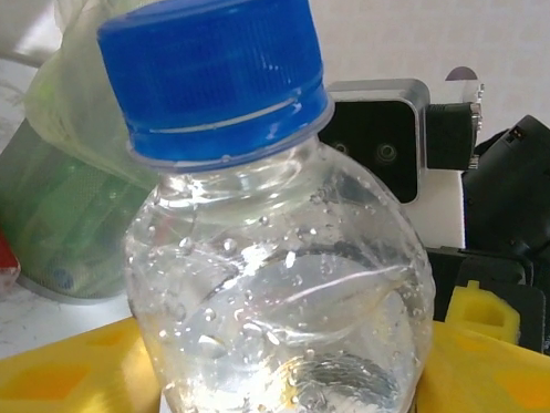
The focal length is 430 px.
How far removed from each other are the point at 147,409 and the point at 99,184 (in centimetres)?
33.4

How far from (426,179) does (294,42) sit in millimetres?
113

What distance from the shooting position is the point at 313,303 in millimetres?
68

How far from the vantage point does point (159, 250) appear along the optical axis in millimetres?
74

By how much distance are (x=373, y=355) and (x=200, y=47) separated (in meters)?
0.054

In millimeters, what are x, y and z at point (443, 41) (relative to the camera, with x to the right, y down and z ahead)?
(258, -253, 656)

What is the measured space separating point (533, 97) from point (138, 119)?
0.683m

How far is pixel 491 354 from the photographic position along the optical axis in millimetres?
74

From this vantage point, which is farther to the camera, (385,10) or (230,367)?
(385,10)

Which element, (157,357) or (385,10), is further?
(385,10)

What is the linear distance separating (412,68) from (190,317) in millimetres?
692

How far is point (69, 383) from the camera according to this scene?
71mm

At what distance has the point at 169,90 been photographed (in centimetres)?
6.2

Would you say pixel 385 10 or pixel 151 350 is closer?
pixel 151 350

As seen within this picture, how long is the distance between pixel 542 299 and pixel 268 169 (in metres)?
0.105

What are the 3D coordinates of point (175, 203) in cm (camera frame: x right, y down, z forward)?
(-1.7, -0.1, 7.3)

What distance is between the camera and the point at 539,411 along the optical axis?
59 millimetres

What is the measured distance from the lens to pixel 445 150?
0.489 ft

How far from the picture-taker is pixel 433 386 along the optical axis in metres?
0.081

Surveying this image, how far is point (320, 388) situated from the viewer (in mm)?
69

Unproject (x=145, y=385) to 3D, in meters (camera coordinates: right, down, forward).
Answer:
(-0.025, 0.035, 0.085)
